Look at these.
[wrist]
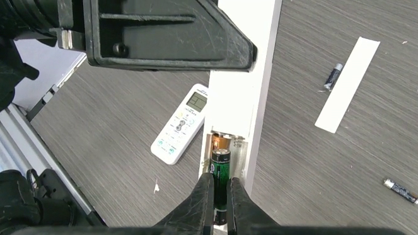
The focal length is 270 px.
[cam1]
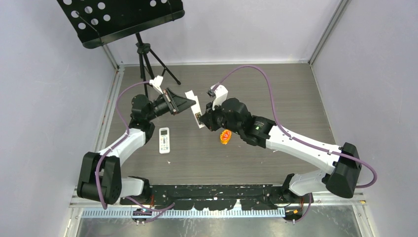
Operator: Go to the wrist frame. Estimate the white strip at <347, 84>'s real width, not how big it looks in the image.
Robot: 2.8 cm.
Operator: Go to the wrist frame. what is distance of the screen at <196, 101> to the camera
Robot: 42.2 cm.
